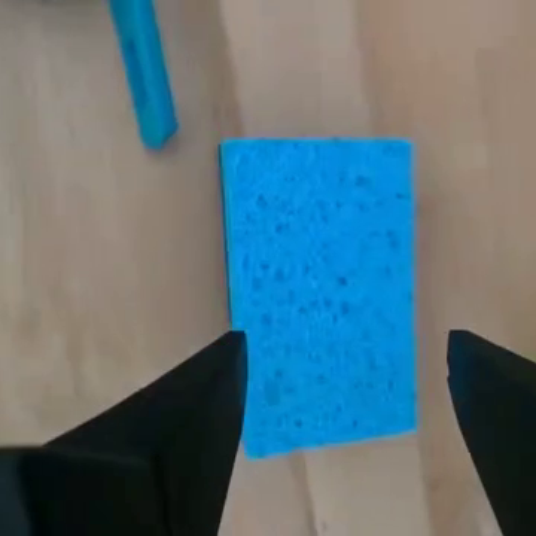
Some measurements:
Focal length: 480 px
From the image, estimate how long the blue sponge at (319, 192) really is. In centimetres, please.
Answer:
approx. 10.2 cm
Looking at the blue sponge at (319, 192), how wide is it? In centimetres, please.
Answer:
approx. 6.2 cm
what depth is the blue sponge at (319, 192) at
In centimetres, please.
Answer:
approx. 15.6 cm
